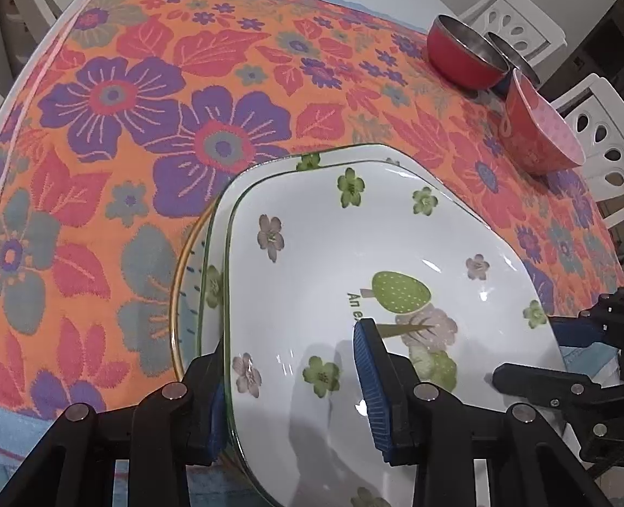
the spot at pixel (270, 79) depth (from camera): 25 cm.
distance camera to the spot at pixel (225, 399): 8 cm.
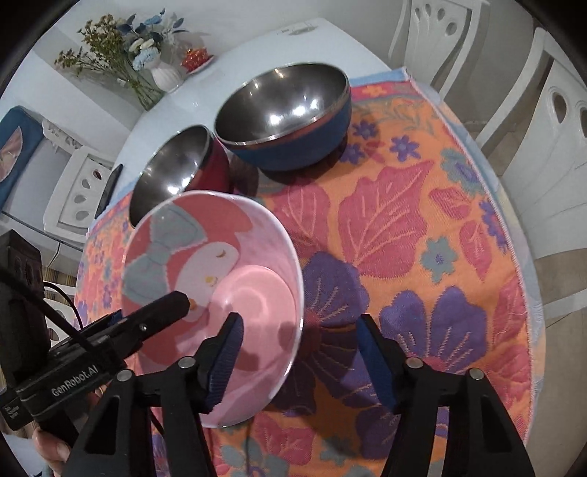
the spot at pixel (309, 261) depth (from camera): 16 cm.
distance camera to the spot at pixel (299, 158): 16 cm.
